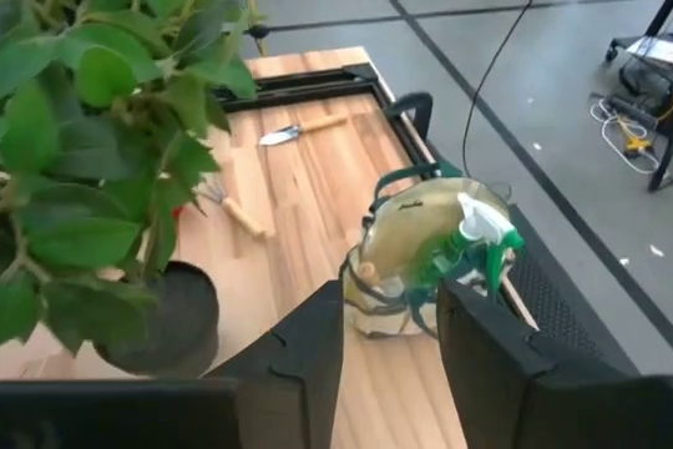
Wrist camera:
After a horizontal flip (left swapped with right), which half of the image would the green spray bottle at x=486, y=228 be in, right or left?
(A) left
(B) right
(A) left
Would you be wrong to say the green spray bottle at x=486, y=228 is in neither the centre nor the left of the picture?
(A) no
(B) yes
(A) no
